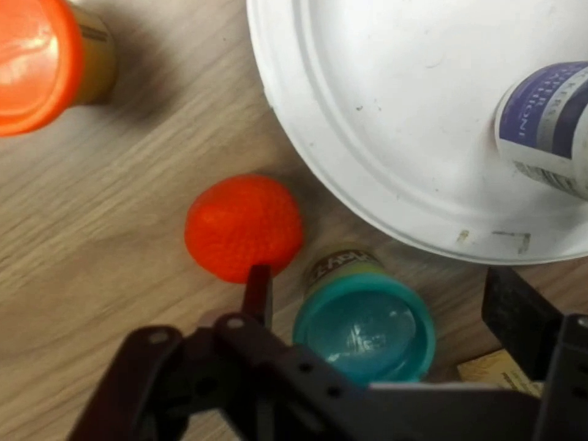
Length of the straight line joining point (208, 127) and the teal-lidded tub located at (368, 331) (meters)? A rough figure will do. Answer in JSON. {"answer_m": 0.10}
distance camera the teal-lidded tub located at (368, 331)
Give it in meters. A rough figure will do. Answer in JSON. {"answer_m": 0.16}
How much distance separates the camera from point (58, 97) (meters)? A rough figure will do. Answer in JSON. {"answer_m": 0.13}
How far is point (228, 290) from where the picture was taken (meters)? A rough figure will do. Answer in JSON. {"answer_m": 0.21}
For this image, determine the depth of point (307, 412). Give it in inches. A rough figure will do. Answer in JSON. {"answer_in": 3}
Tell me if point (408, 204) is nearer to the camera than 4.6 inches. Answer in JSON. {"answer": false}
